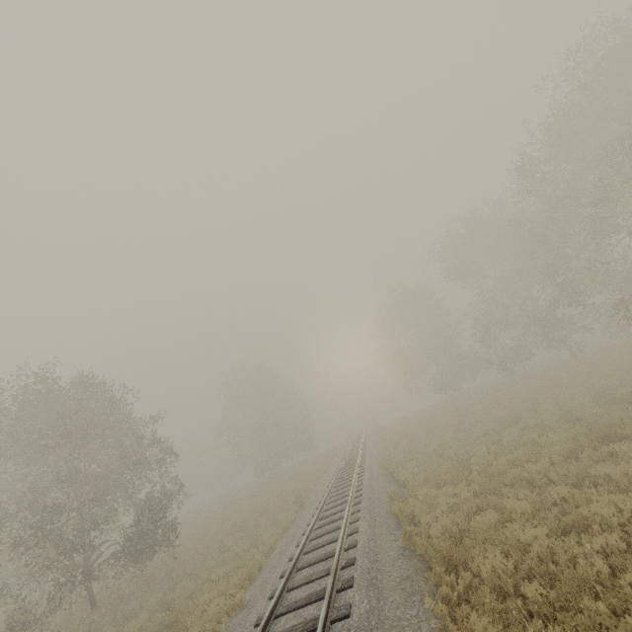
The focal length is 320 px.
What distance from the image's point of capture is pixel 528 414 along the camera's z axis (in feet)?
55.5

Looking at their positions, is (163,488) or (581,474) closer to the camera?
(581,474)

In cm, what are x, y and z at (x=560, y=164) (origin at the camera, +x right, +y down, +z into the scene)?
(1706, -1058, 2206)

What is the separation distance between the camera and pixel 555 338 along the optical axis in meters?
26.9

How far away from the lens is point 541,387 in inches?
865

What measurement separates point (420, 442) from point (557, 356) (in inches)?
1059

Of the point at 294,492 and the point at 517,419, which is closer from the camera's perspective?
the point at 517,419

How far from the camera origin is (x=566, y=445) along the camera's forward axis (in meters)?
10.4

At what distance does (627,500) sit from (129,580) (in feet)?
74.4

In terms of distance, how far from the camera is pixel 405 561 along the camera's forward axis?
7.69 metres

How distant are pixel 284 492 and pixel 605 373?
2403 cm

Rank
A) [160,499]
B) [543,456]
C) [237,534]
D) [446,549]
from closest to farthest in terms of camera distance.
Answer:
1. [446,549]
2. [543,456]
3. [237,534]
4. [160,499]

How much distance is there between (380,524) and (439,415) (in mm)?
24862

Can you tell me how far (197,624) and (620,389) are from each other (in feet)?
59.9

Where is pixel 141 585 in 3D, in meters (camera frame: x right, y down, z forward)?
(-9.33, 14.41, 16.92)

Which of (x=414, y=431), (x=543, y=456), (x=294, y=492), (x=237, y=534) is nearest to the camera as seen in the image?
(x=543, y=456)

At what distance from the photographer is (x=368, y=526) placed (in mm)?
10516

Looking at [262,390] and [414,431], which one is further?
[262,390]

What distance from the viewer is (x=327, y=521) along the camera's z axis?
1262 centimetres

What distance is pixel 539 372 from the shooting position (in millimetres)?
31828
